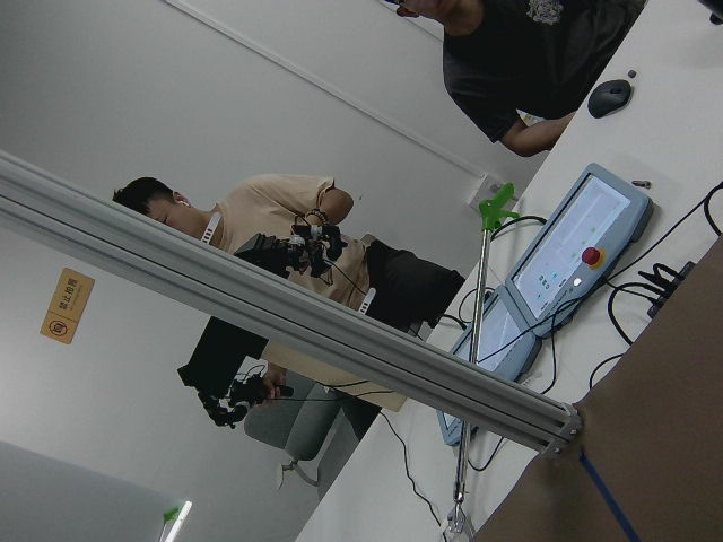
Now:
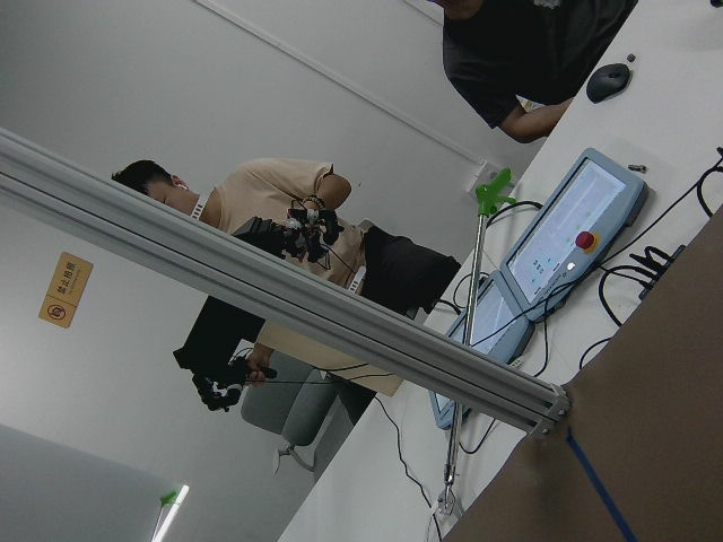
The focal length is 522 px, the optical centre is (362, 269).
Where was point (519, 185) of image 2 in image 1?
[522, 199]
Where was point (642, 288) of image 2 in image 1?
[651, 305]
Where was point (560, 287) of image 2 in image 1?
[567, 303]
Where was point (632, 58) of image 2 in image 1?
[632, 74]
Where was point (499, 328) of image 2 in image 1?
[506, 343]
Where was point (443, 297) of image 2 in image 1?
[447, 312]
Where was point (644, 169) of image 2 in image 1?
[649, 185]
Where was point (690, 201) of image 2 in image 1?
[697, 218]
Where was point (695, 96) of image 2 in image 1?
[698, 113]
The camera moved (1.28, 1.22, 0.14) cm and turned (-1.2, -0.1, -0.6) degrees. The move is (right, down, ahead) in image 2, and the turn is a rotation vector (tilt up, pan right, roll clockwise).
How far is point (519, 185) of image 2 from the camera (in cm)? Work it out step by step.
In image 1: (522, 199)
Lens distortion: small
With the camera's turn undone = (522, 199) rotated by (1.2, 0.1, 0.6) degrees = (524, 189)
Shift in x = 524 - 519 = 5 px, too small to triangulate
Depth ≈ 125.4 cm
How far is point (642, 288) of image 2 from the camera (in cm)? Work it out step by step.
In image 1: (651, 305)
Lens distortion: small
With the camera's turn undone = (651, 305) rotated by (1.2, 0.1, 0.6) degrees = (651, 297)
Shift in x = 651 - 642 = 9 px, too small to triangulate
Depth ≈ 76.2 cm
